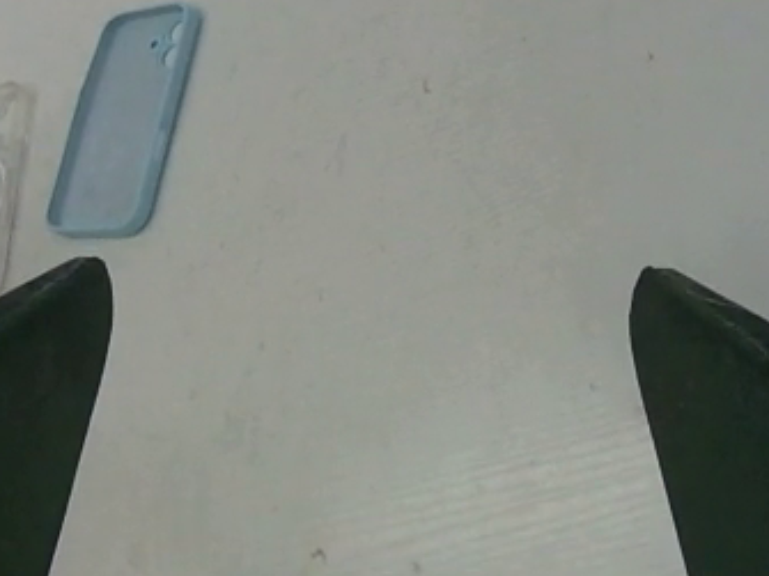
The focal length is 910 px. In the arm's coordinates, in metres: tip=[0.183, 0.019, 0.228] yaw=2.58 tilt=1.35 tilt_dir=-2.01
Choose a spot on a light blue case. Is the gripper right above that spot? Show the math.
Light blue case: at (120, 138)
Where the gripper would land: (668, 456)
Offset right in the picture ≈ -0.297 m
Offset up in the picture ≈ 0.200 m
Picture right, in the arm's axes = (cos(yaw), sin(yaw)) = (cos(2.58), sin(2.58)) = (-0.846, 0.533)
Picture up, in the arm's axes = (-sin(yaw), cos(yaw)) = (-0.533, -0.846)
Move = offset right × picture right + offset up × picture up = -0.297 × (-0.846, 0.533) + 0.200 × (-0.533, -0.846) = (0.145, -0.328) m
Goal = tip + move = (0.183, 0.019) + (0.145, -0.328) = (0.328, -0.309) m
Distance to move = √(0.145² + (-0.328)²) = 0.359 m
Lined up (within 0.02 m)? 0.359 ≥ 0.02, so no
